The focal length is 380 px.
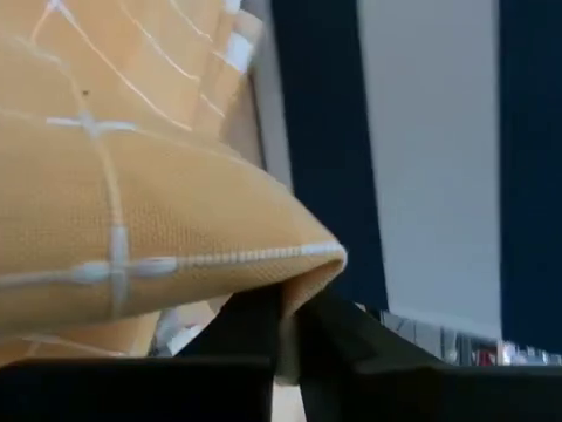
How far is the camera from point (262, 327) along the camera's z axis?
0.067 m

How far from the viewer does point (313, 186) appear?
0.275 m

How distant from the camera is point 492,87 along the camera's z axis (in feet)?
0.641

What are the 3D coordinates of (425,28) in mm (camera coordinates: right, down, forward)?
(77, -97, 208)

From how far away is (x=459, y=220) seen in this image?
22.5 cm

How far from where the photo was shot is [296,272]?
0.086m

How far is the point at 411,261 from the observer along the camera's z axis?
252 millimetres

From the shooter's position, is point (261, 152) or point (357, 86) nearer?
point (357, 86)

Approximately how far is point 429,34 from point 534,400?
0.211 m

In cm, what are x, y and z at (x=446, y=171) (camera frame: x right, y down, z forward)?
(9.2, -2.2, 22.0)

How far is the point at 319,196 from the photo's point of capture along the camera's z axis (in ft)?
0.901

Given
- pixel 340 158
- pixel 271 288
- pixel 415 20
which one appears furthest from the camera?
pixel 340 158

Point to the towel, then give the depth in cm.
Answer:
(275, 276), 8.3 cm

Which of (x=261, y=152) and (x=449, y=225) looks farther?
(x=261, y=152)

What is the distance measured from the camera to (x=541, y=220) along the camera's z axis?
0.202 metres

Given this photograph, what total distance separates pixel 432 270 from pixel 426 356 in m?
0.198

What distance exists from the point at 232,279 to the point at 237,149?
0.650ft
